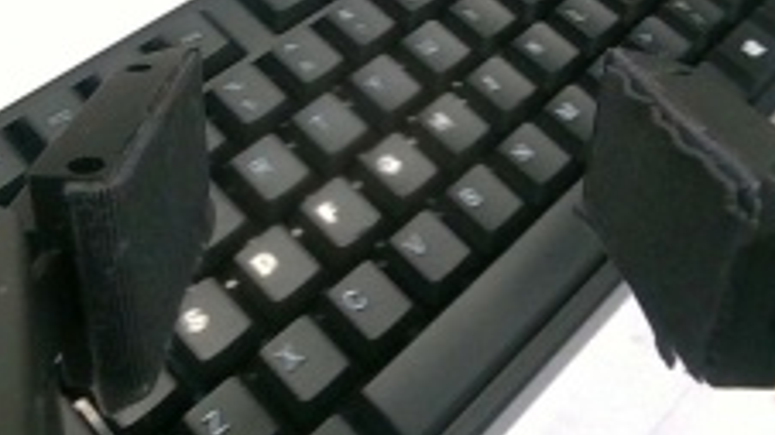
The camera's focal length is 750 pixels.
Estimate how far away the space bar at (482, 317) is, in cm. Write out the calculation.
Actual size: about 1.7 cm
Edges: (459, 294), (517, 352)
Size in the image = sqrt((517 - 459)^2 + (352 - 294)^2) = 82 px
Depth = focal length * actual size / size in the image = 750 * 1.7 / 82 = 15.5 cm
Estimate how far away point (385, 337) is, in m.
0.156
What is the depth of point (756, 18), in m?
0.218
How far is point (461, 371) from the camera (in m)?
0.154
